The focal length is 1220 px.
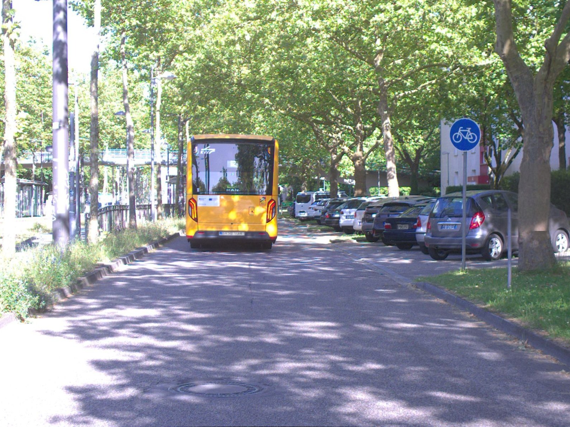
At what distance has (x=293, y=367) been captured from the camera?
34.8 feet

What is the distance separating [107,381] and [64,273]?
346 inches

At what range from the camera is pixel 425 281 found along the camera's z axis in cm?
2066

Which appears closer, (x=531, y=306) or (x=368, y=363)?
(x=368, y=363)

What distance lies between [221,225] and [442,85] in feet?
61.2

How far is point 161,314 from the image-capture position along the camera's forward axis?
50.2 ft

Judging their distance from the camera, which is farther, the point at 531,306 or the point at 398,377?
the point at 531,306

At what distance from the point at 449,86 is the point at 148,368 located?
153 ft

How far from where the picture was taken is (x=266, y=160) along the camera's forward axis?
108 ft

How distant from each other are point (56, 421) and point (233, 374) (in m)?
2.40

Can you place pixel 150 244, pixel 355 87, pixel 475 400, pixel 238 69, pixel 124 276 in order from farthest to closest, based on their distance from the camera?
pixel 355 87 → pixel 238 69 → pixel 150 244 → pixel 124 276 → pixel 475 400

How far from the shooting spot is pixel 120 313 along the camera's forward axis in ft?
50.0

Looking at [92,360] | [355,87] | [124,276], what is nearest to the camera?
[92,360]

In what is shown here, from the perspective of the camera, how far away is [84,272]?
60.8 ft

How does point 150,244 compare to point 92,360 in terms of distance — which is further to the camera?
point 150,244

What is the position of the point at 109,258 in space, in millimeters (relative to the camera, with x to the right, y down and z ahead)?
(-3509, 898, 24360)

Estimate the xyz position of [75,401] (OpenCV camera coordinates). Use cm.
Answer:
(-150, 134, 872)

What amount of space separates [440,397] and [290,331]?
4.55m

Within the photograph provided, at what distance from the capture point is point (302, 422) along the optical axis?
813 cm

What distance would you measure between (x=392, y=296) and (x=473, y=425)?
389 inches

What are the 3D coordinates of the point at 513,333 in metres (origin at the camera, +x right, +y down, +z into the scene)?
(2.49, 1.29, 13.34)

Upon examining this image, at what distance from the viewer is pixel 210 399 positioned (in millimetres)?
9006

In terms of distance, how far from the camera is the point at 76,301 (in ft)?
54.8
